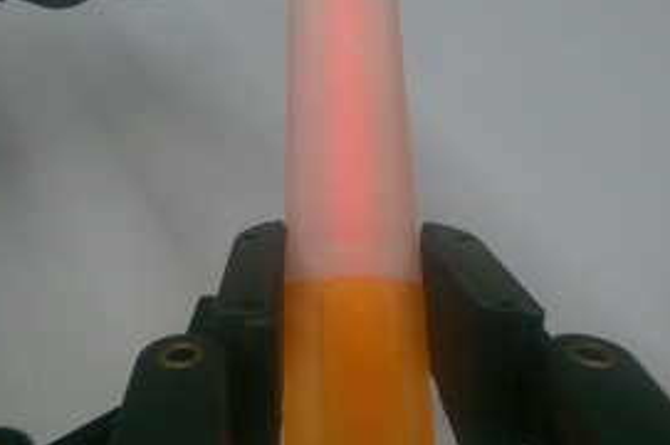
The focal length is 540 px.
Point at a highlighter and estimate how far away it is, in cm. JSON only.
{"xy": [357, 396], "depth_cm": 7.6}
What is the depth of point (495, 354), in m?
0.07
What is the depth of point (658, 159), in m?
0.24
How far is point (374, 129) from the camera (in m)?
0.09
